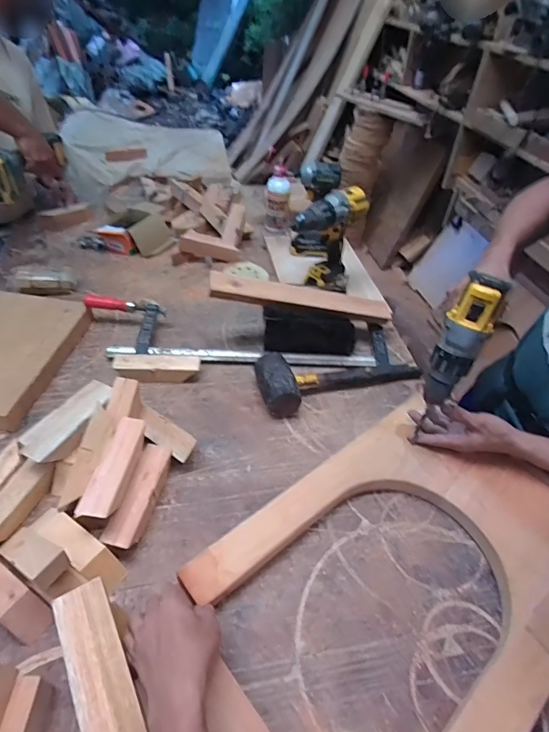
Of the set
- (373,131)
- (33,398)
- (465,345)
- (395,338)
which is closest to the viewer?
(465,345)

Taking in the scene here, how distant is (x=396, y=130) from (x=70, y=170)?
5.962 ft

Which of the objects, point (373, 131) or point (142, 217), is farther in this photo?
point (373, 131)

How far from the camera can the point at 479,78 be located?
1874 mm

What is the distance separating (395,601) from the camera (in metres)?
0.560

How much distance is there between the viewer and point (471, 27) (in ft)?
6.073

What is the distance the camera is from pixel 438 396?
66.5cm

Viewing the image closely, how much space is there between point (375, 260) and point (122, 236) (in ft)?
6.765

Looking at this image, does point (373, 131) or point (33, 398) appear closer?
point (33, 398)

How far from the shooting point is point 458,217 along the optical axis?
6.507ft

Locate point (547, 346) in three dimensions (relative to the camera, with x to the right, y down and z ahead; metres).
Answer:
(0.452, -0.032, 0.694)

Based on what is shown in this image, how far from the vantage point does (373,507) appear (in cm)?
66.2

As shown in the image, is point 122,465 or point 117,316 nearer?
point 122,465

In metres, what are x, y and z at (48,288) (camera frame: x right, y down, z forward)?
(-0.523, -0.178, 0.969)

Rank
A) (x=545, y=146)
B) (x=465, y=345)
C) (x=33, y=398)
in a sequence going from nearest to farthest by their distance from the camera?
1. (x=465, y=345)
2. (x=33, y=398)
3. (x=545, y=146)

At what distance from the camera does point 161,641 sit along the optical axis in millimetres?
403

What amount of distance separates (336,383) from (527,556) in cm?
40.8

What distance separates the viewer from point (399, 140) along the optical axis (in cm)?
242.0

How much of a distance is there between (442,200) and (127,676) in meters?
2.442

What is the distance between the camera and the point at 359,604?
558mm

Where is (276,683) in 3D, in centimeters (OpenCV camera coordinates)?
(0.2, 37.1, 49.0)

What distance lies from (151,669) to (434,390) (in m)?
0.517

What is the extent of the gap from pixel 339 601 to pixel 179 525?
0.807ft
